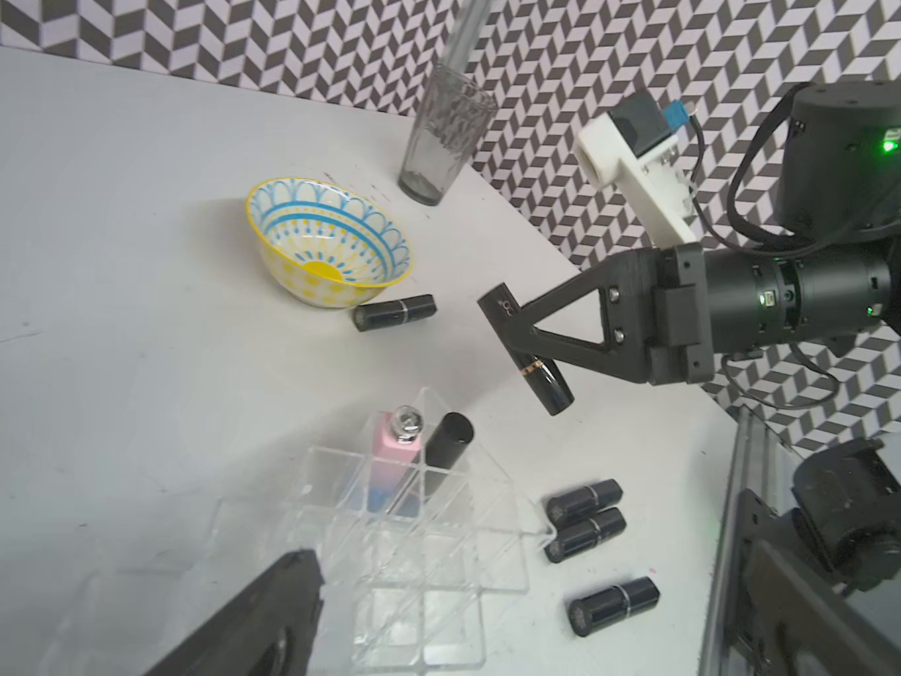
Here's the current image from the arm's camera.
**Question:** Is the plain black tube seen at column 450, row 441 located at the right of the gripper, in this picture? (Y/N)
**Answer:** N

**Question:** How far ahead of the fingertips, in the direction they point, is the plain black tube seen at column 450, row 441 (cm)?
**Answer:** 12.2

**Question:** Does the pink-blue tube seen at column 390, row 466 lie left or right of the jaws?
**Answer:** left

**Question:** Compute the distance between the fingertips and the glossy gold-banded tube seen at column 553, row 394. Answer in cm.
**Answer:** 16.6

**Question:** If we only count the gripper's forward direction, how far is the pink-blue tube seen at column 390, row 466 from the fingertips (cm)?
**Answer:** 11.1

